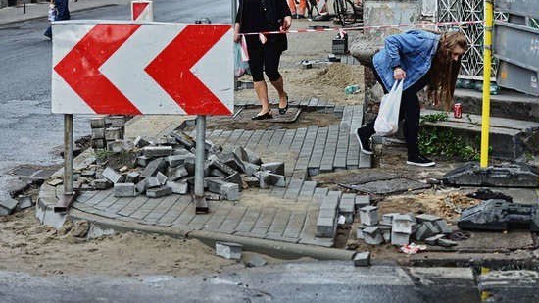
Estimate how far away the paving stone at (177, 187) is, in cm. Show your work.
Edge pixels: (166, 185), (188, 185)
Actual span ≈ 16.3 cm
Span in pixels = 188 - 166 = 22 px
Focal length ≈ 1100 px
Distance = focal length × actual span / span in pixels = 1100 × 16.3 / 22 = 815.0 cm
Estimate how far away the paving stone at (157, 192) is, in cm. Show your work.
Edge pixels: (145, 194), (171, 189)
Actual span ≈ 19.9 cm
Span in pixels = √((171 - 145)² + (194 - 189)²) = 26 px
Distance = focal length × actual span / span in pixels = 1100 × 19.9 / 26 = 841.9 cm
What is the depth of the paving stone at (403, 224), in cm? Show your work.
Edge pixels: (391, 223), (415, 223)
Actual span ≈ 14.9 cm
Span in pixels = 415 - 391 = 24 px
Distance = focal length × actual span / span in pixels = 1100 × 14.9 / 24 = 682.9 cm
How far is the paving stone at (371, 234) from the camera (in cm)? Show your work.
Edge pixels: (362, 236), (383, 236)
Actual span ≈ 13.1 cm
Span in pixels = 383 - 362 = 21 px
Distance = focal length × actual span / span in pixels = 1100 × 13.1 / 21 = 686.2 cm
